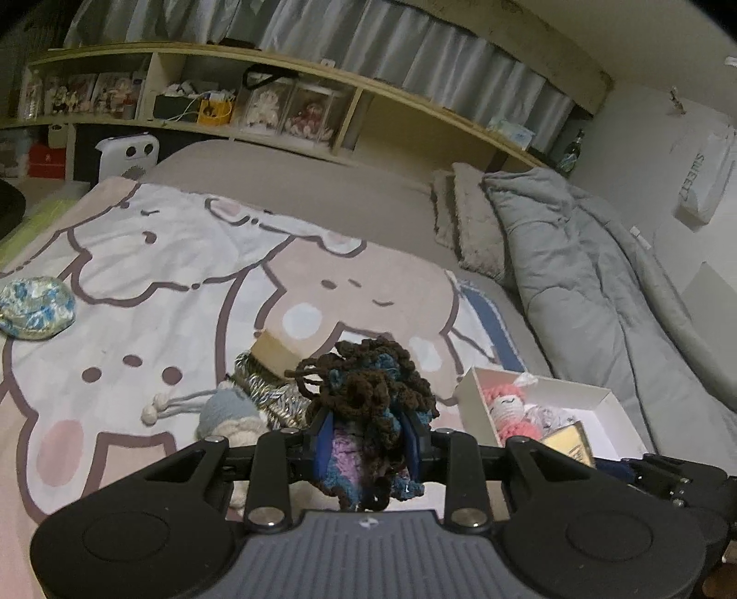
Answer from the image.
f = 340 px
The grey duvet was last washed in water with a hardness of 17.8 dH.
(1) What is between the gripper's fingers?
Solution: A brown and blue crocheted doll
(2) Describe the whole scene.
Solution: A black gripper has a brown and blue crocheted doll between its fingers, above a bed covered with a cartoon-print blanket. Another crocheted doll, a tan block and a white box with pink items in it are nearby. Behind them are a grey duvet, a long shelf holding toys and boxes, and grey curtains.
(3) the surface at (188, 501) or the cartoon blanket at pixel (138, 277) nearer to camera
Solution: surface at (188, 501)
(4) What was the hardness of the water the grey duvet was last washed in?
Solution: 17.8 dH
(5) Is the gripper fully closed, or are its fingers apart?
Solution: Its fingers are apart
